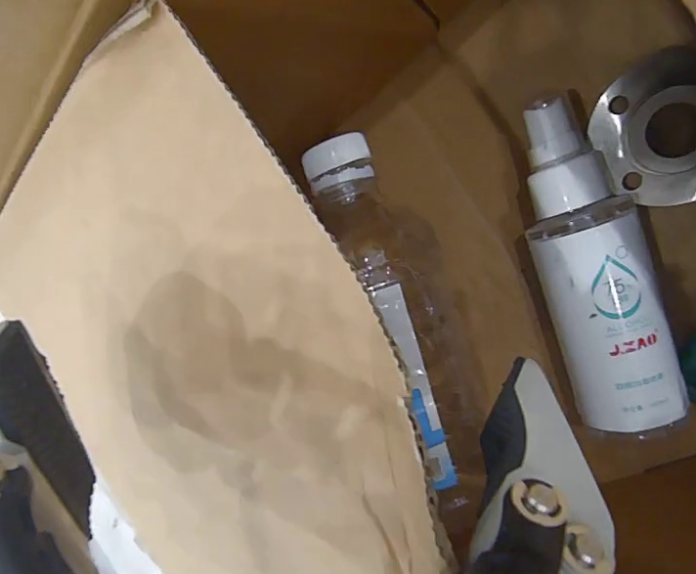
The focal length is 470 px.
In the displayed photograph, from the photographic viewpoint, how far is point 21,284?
14.0cm

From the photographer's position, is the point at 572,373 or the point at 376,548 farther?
the point at 572,373

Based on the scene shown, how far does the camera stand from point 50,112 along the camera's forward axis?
0.397 ft

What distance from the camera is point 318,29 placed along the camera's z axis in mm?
167

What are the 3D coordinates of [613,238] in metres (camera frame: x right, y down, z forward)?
(0.097, -0.017, 0.190)

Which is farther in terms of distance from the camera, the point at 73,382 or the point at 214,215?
the point at 73,382

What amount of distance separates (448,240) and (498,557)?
0.614 ft

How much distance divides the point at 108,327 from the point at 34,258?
3.7 centimetres

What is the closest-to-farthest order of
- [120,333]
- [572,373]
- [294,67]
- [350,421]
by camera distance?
[350,421], [120,333], [294,67], [572,373]

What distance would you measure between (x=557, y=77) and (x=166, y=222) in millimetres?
186

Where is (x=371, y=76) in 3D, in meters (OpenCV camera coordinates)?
(0.010, -0.096, 0.227)

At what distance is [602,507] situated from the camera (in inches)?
3.59

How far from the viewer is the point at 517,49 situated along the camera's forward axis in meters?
0.224

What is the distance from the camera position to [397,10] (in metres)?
0.192

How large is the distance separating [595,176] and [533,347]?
83mm

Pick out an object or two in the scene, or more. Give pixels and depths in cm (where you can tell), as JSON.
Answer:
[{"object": "white spray bottle", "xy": [602, 308], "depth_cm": 19.3}, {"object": "metal flange", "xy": [665, 137], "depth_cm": 20.6}, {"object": "clear plastic bottle", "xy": [387, 277]}]

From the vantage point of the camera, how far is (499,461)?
10.4cm

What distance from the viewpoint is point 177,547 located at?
13.5cm
